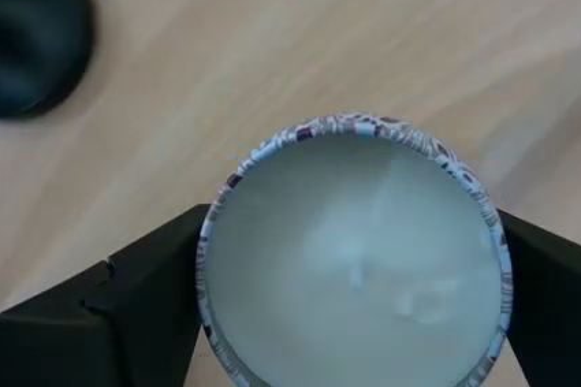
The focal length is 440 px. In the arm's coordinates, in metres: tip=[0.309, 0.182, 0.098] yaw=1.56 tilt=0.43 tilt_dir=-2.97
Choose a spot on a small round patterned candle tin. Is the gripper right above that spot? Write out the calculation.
Small round patterned candle tin: at (352, 261)
Where the gripper would land: (348, 224)
Error right in the image ≈ 0.001 m
Error up in the image ≈ -0.005 m
Image right, in the arm's axes = (cos(yaw), sin(yaw)) = (cos(1.56), sin(1.56)) = (0.011, 1.000)
Image up, in the arm's axes = (-sin(yaw), cos(yaw)) = (-1.000, 0.011)
Move = error right * image right + error up * image up = 0.001 * (0.011, 1.000) + (-0.005) * (-1.000, 0.011) = (0.005, 0.001) m
New position = tip + move = (0.309, 0.182) + (0.005, 0.001) = (0.314, 0.183) m
Distance to move = sqrt(0.005^2 + 0.001^2) = 0.005 m
Lined up (within 0.02 m)? 0.005 < 0.02, so yes
